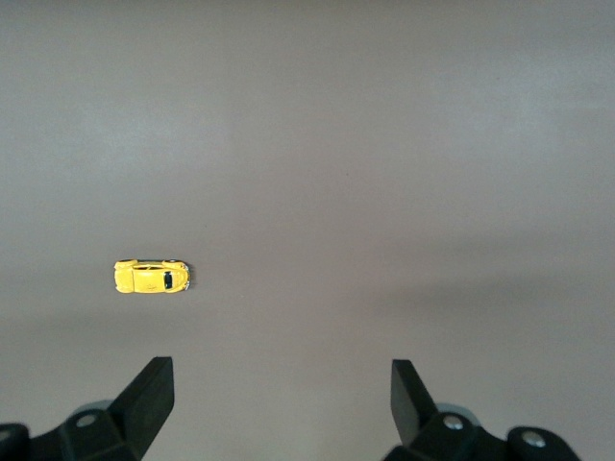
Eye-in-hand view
[request] Judging by the image, how wide do you think the yellow beetle car is?
[reply] 4.5 cm
[request] How much length does the yellow beetle car have?
[reply] 10.4 cm
